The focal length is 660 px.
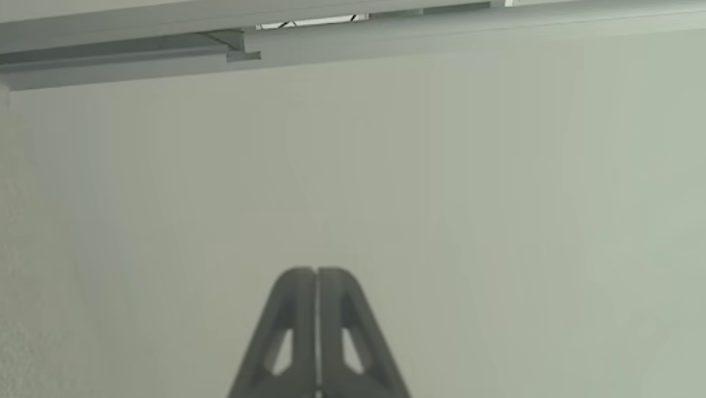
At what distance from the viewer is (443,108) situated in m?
0.620

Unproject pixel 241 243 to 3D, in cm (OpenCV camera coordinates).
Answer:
(-11.5, 4.7, 68.8)

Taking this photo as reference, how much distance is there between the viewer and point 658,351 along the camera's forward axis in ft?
2.411

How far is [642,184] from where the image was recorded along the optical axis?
0.608 metres

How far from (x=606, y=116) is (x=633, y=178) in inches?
2.58

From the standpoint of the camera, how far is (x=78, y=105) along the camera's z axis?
63.8 centimetres

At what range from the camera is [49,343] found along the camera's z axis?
0.385 metres

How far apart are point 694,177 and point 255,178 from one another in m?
0.402

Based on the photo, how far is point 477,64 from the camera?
60.0cm

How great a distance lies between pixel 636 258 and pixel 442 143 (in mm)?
217

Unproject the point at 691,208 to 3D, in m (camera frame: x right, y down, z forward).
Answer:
(0.310, 0.009, 0.622)

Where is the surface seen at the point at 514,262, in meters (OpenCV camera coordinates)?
(0.164, 0.065, 0.690)

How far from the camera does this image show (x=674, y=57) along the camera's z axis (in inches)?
21.95

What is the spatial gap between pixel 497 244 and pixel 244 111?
283 mm

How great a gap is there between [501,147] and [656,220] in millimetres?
157

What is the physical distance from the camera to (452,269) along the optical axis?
708 mm

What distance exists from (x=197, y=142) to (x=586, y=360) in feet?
1.615

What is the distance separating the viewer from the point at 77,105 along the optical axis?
25.11 inches
